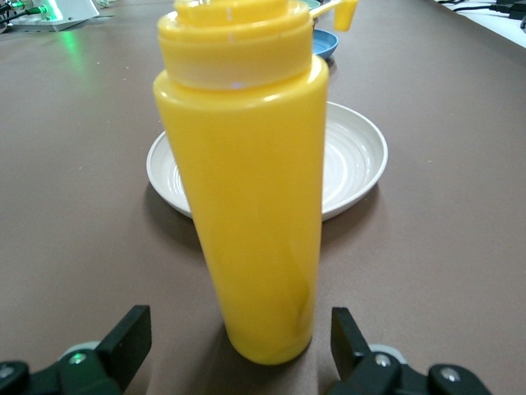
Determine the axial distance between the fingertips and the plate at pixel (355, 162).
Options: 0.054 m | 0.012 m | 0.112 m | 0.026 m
0.112 m

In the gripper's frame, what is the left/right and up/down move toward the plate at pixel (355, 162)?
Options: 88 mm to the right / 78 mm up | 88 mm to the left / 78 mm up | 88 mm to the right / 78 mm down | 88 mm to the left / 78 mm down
88 mm to the right / 78 mm up

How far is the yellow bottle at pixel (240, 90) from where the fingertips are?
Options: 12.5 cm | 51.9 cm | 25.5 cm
12.5 cm

